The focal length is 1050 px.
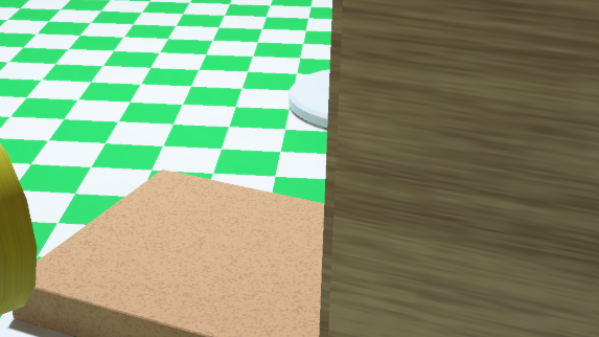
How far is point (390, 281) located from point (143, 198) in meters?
0.361

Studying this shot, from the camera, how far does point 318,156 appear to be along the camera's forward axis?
0.870 m

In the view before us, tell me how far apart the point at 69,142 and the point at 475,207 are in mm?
573

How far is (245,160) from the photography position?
0.858m

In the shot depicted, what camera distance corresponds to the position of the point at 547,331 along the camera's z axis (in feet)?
1.246

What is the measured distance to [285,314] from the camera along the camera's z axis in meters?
0.596

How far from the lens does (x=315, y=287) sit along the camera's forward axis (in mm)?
625

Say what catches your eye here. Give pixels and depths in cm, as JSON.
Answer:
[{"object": "box", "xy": [196, 283], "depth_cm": 62.5}]

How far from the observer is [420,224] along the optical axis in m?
0.383

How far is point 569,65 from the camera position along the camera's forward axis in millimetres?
341

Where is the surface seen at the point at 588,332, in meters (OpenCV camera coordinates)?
(0.101, 0.057, 0.374)

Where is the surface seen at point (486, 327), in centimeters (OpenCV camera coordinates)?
(6.8, 5.8, 38.8)

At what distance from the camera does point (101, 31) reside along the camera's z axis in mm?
1174
